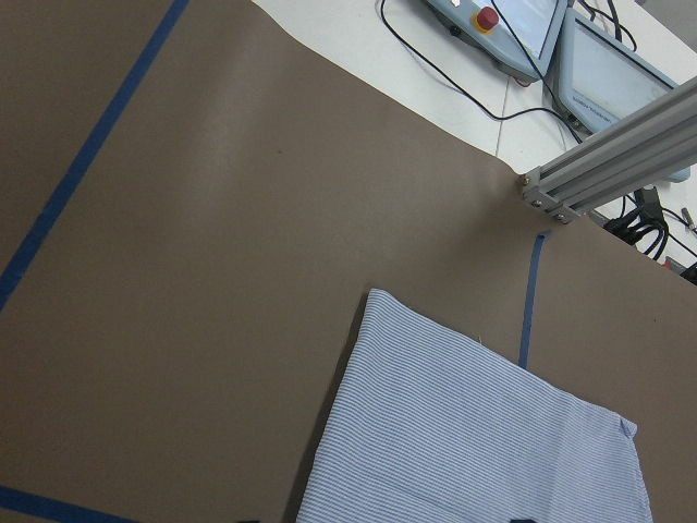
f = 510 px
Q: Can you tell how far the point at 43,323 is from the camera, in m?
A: I'd say 0.304m.
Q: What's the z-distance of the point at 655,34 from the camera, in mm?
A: Close to 1033mm.
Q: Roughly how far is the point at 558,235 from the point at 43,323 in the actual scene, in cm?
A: It comes to 47.7cm.
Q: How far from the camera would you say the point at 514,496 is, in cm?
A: It's about 41.6cm away.
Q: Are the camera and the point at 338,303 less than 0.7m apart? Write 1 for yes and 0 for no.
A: 1
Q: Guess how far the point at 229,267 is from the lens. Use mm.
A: I'd say 367mm.
